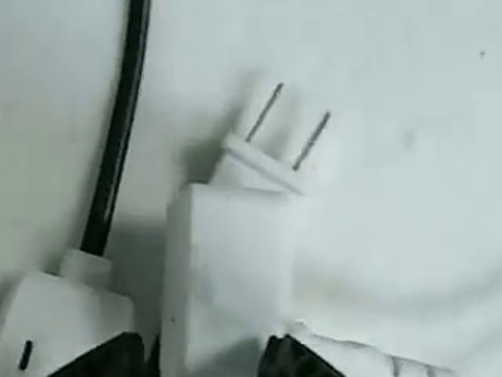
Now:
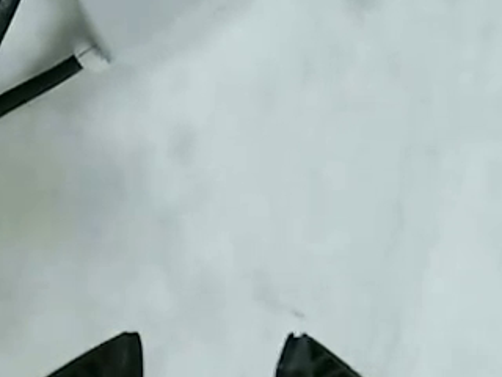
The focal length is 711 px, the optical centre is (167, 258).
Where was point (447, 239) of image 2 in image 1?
out of view
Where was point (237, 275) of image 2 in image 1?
out of view
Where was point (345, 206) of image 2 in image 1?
out of view
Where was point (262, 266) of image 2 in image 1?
out of view
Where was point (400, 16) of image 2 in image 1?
out of view
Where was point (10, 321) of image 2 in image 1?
out of view
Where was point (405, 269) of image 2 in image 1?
out of view
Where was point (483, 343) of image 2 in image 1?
out of view
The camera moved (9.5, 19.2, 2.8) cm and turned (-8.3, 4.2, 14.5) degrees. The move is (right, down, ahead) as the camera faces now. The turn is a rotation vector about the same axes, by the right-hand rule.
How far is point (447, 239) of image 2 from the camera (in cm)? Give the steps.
Same point in image 1: out of view, so can't triangulate
Depth by eye ≈ 18.5 cm
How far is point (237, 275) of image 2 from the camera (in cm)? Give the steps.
Same point in image 1: out of view, so can't triangulate
Depth by eye ≈ 18.2 cm
